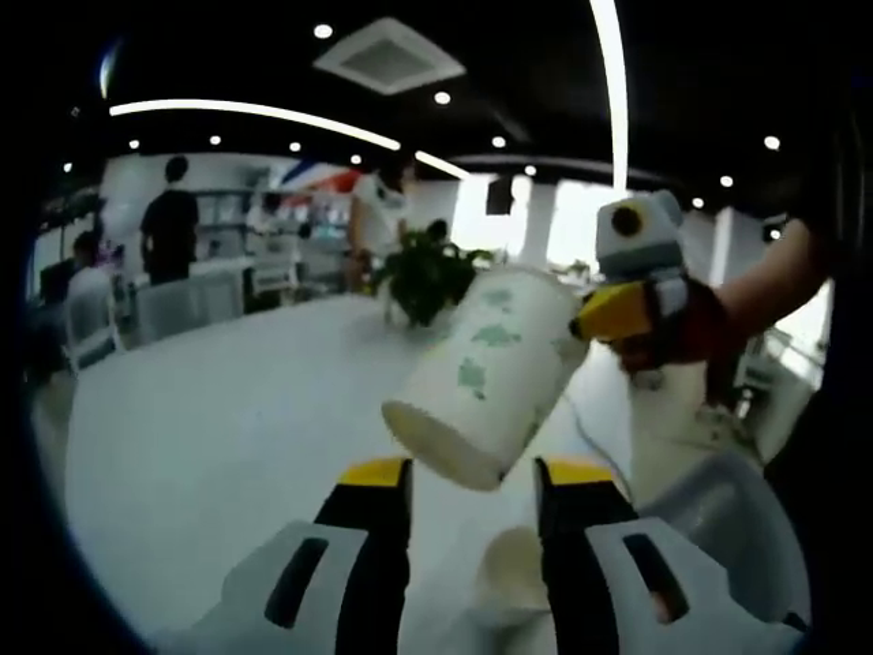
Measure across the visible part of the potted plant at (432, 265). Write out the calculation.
True size ~ 24.2 cm
Edges: (401, 308), (451, 241)
Size in pixels = sqrt((451 - 401)**2 + (308 - 241)**2) = 84 px
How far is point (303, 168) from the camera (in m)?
4.08
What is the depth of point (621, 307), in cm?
12.9
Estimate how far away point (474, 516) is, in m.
0.30
